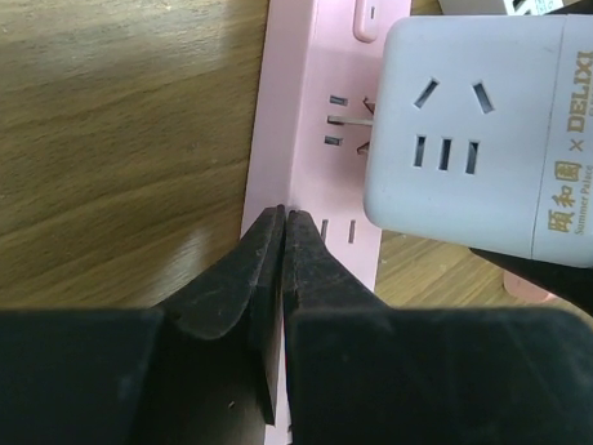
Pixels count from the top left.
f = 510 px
Q1. If this photo were cut into a left photo and a right photo, which one, left or right, would the plug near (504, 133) mostly be missing from?
A1. left

Q2. Of two statements, 'the plug is left of the centre' and 'the plug is right of the centre', which is true, the second or the first?
A2. the second

